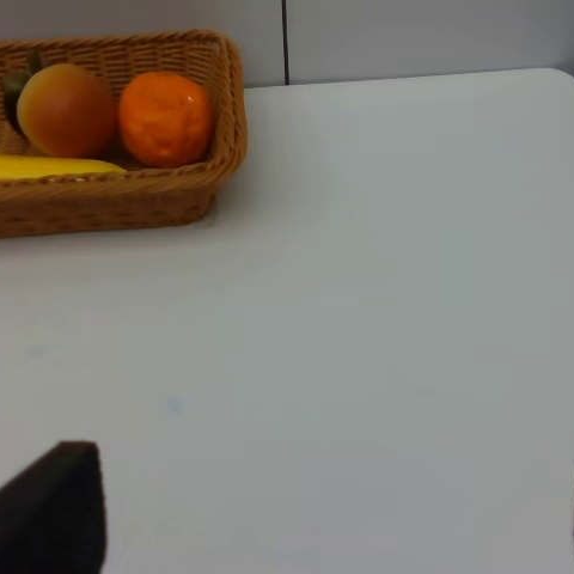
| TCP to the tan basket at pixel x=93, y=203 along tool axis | 360 mm. |
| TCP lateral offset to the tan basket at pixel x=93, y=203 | 150 mm left. |
